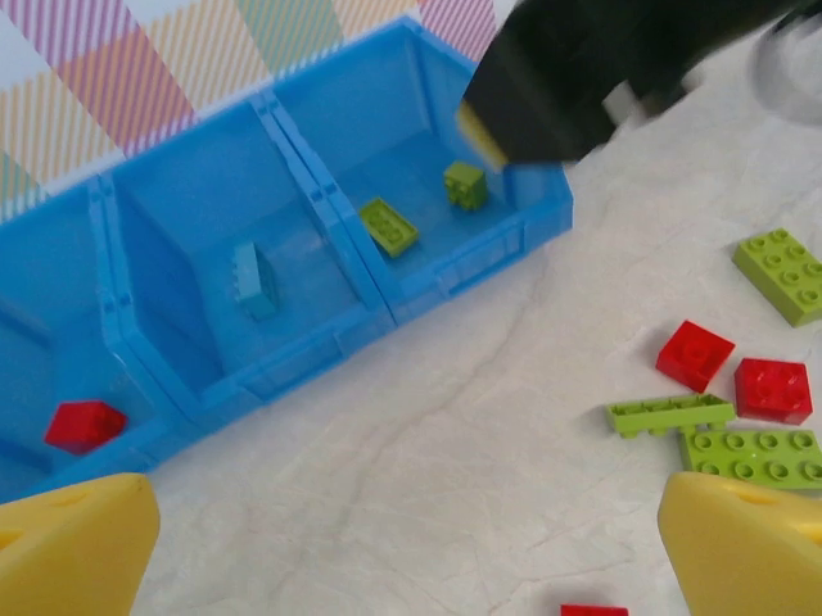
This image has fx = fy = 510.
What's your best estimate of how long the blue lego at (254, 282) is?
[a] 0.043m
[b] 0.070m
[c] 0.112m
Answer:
[b] 0.070m
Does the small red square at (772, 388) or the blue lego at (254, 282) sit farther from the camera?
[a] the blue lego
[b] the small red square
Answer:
[a] the blue lego
